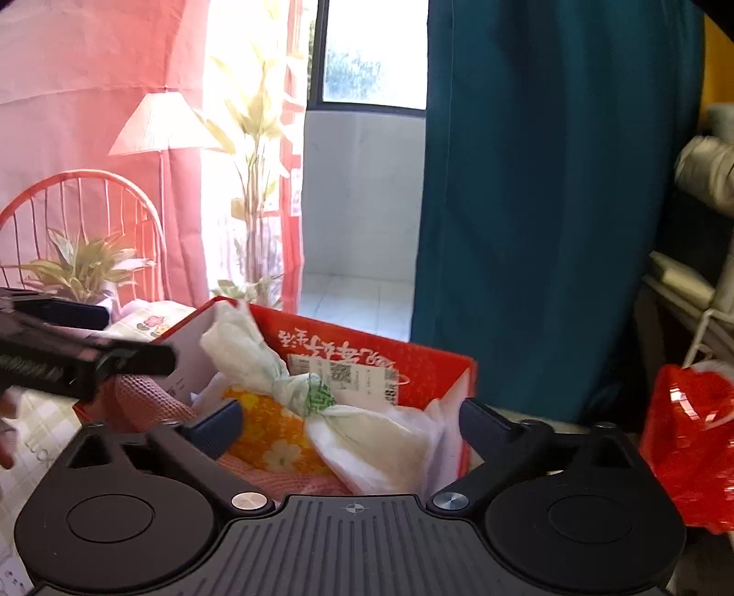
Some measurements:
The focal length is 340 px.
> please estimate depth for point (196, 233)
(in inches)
About 27.4in
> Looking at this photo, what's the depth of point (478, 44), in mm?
About 258mm
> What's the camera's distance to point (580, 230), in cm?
About 28.7cm
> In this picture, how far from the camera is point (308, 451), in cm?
About 27.6cm
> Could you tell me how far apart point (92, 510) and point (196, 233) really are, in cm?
About 75.5cm
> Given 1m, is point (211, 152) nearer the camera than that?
Yes
